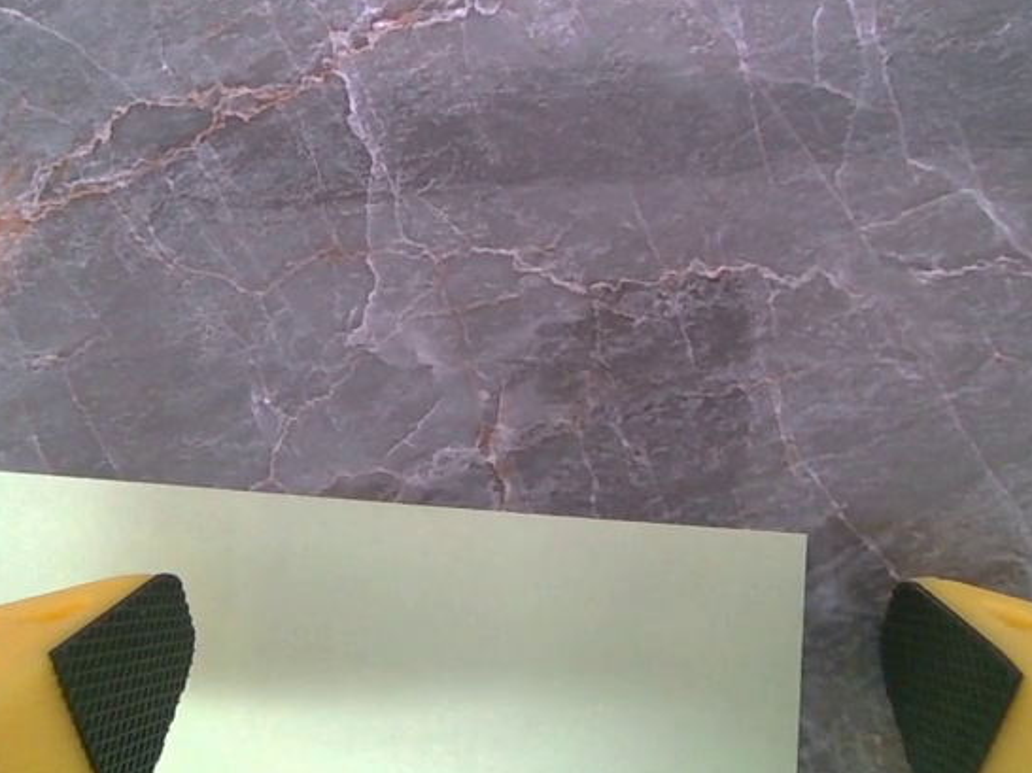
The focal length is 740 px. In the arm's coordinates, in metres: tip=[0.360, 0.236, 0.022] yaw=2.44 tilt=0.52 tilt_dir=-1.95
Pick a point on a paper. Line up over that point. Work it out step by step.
Paper: at (392, 647)
Spot straight below the gripper: (542, 595)
Error right in the image: about -0.021 m
Error up in the image: about -0.009 m
Image right, in the arm's axes = (cos(yaw), sin(yaw)) = (cos(2.44), sin(2.44)) = (-0.764, 0.645)
Image up, in the arm's axes = (-sin(yaw), cos(yaw)) = (-0.645, -0.764)
Move = error right * image right + error up * image up = -0.021 * (-0.764, 0.645) + (-0.009) * (-0.645, -0.764) = (0.022, -0.007) m
New position = tip + move = (0.360, 0.236) + (0.022, -0.007) = (0.382, 0.229) m
Length of the move = sqrt(0.022^2 + (-0.007)^2) = 0.023 m
Lined up before moving (within 0.02 m)? 0.023 >= 0.02, so no
